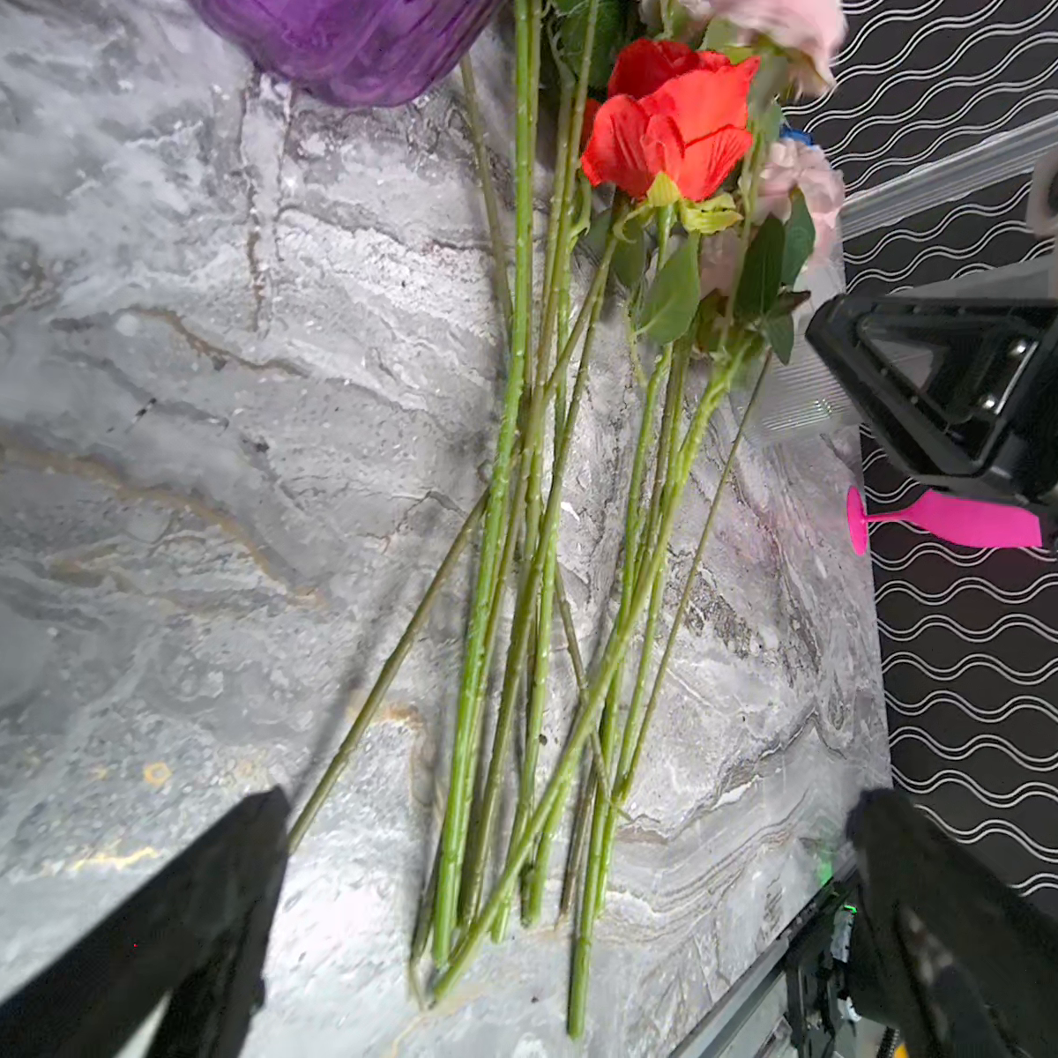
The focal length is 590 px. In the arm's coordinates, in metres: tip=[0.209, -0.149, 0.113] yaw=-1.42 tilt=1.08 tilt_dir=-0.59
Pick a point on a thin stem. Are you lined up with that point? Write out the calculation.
Thin stem: at (462, 538)
Where the gripper would land if lowered vertically: (257, 765)
Offset right in the image ≈ 0.056 m
Offset up in the image ≈ 0.064 m
Image right, in the arm's axes = (cos(yaw), sin(yaw)) = (cos(-1.42), sin(-1.42)) = (0.150, -0.989)
Image up, in the arm's axes = (-sin(yaw), cos(yaw)) = (0.989, 0.150)
Move = offset right × image right + offset up × image up = 0.056 × (0.150, -0.989) + 0.064 × (0.989, 0.150) = (0.072, -0.046) m
New position = tip + move = (0.209, -0.149) + (0.072, -0.046) = (0.281, -0.195) m
Length of the move = √(0.072² + (-0.046)²) = 0.085 m
Lined up (within 0.02 m)? 0.085 ≥ 0.02, so no
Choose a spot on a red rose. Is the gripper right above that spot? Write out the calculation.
Red rose: at (668, 126)
Where the gripper would land if lowered vertically: (257, 765)
Offset right in the image ≈ 0.095 m
Offset up in the image ≈ 0.215 m
Image right, in the arm's axes = (cos(yaw), sin(yaw)) = (cos(-1.42), sin(-1.42)) = (0.150, -0.989)
Image up, in the arm's axes = (-sin(yaw), cos(yaw)) = (0.989, 0.150)
Move = offset right × image right + offset up × image up = 0.095 × (0.150, -0.989) + 0.215 × (0.989, 0.150) = (0.227, -0.062) m
New position = tip + move = (0.209, -0.149) + (0.227, -0.062) = (0.436, -0.211) m
Length of the move = √(0.227² + (-0.062)²) = 0.235 m
Lined up (within 0.02 m)? 0.235 ≥ 0.02, so no
